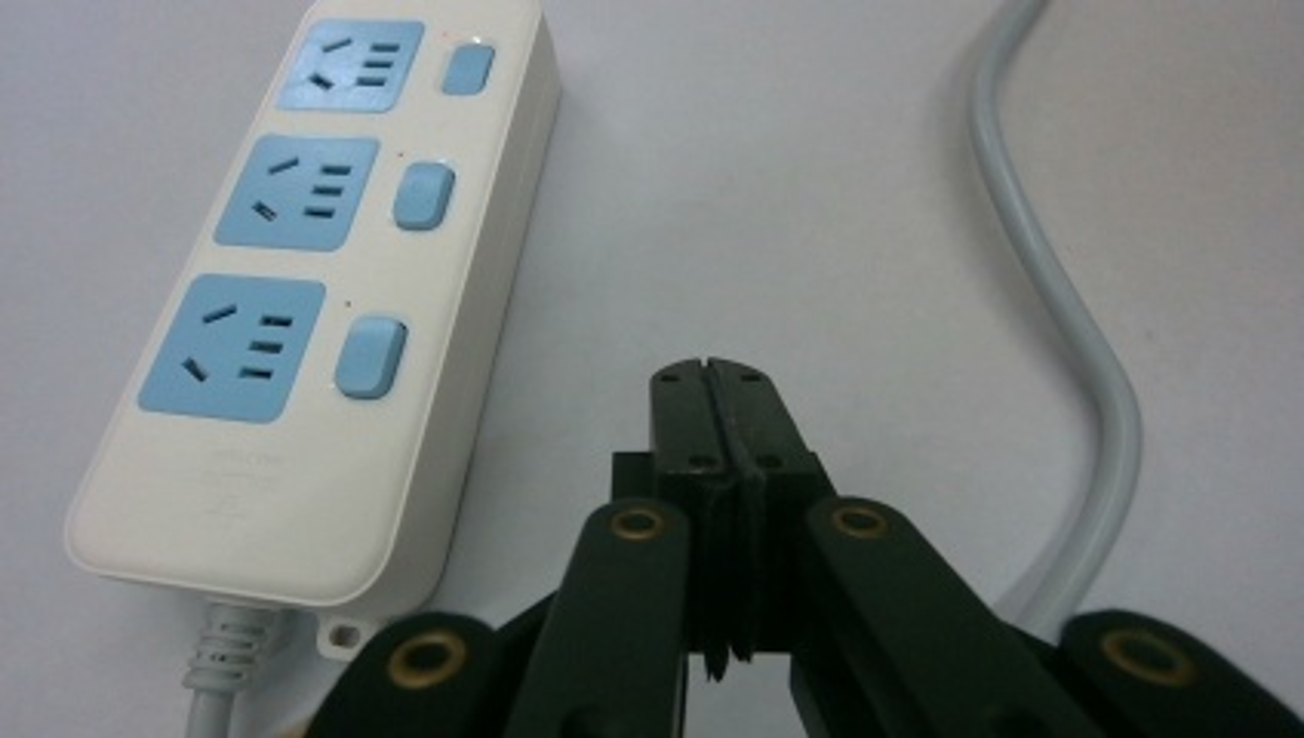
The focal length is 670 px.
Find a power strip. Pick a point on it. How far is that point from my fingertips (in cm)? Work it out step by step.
Where the fingertips would meet: pixel (709, 413), depth ≈ 11.4 cm
Power strip: pixel (269, 496), depth ≈ 13.2 cm
Forward = object depth - fingertip depth = 13.2 - 11.4 = 1.8 cm
Right of the fingertips ≈ -8.6 cm
Down from the fingertips ≈ 1.8 cm
Distance = √(forward² + right² + down²) = √(1.8² + (-8.6)² + 1.8²) = 9.0 cm
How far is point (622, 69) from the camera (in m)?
0.211
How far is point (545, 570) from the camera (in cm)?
15.1
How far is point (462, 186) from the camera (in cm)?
15.9
